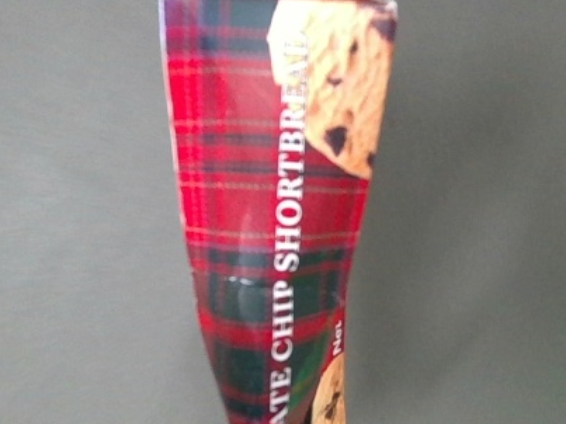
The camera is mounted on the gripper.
Is the camera closer to the point at (204, 329) than to the point at (76, 301)?
A. Yes B. No
A
Is the camera closer to the point at (528, 159) than to the point at (364, 77)?
A. No B. Yes
A
What's the distance from my viewpoint to the point at (402, 388)?
A. 40mm B. 165mm C. 335mm D. 81mm
C
Any idea how far the point at (364, 77) is from the point at (402, 388)?
A. 2547mm B. 592mm C. 286mm D. 1228mm
C
What distance is the point at (159, 127) from the camera at?
A. 136mm B. 297mm
B
For this image, determine the depth of the point at (381, 214).
A. 315mm B. 164mm
A
